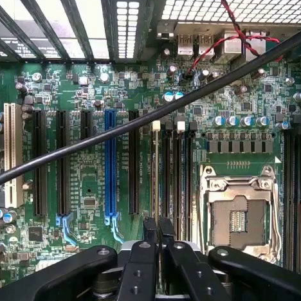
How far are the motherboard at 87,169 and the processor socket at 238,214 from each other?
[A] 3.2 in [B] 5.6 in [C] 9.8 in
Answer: B
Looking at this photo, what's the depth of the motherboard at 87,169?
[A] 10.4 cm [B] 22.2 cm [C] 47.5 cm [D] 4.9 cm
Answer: B
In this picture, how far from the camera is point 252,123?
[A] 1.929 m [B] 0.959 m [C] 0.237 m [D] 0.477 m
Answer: C
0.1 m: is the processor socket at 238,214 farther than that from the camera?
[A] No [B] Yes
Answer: B
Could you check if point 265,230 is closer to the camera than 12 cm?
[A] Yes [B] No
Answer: B
